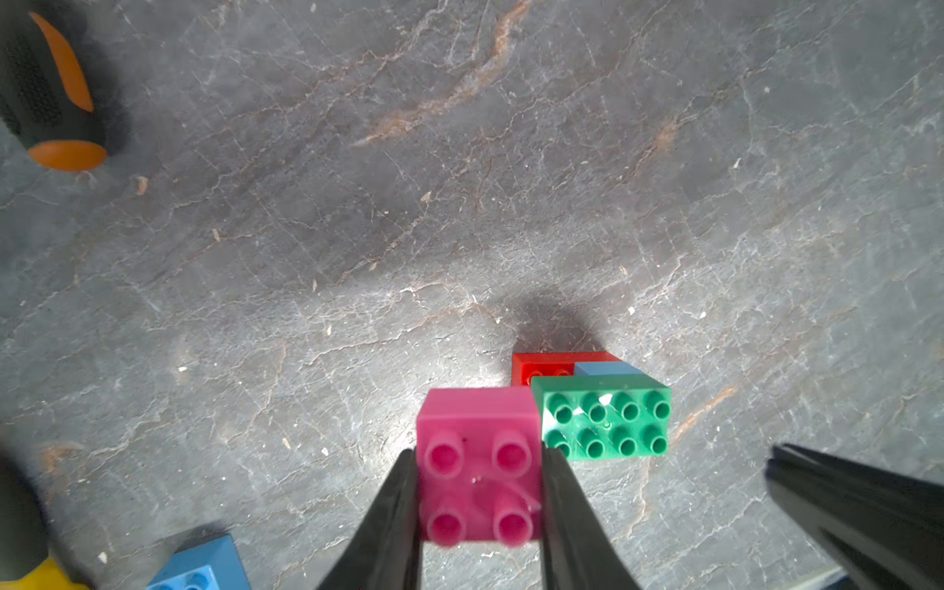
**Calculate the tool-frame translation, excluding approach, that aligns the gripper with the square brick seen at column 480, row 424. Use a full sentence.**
The sideways and vertical offset from the gripper's axis to the square brick seen at column 480, row 424 is 0.1 centimeters to the right and 2.2 centimeters up.

